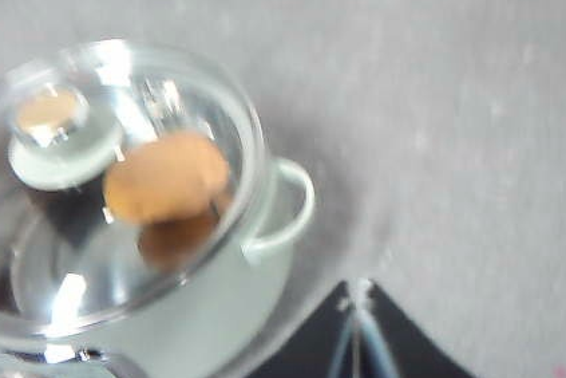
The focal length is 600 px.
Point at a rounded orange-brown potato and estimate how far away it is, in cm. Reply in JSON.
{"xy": [166, 180], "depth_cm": 44.0}
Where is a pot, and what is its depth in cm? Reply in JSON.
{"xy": [50, 295], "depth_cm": 46.7}
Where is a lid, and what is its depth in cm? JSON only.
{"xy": [27, 254], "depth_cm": 47.2}
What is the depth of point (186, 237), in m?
0.475
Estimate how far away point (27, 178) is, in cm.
36.7
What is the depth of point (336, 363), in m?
0.095
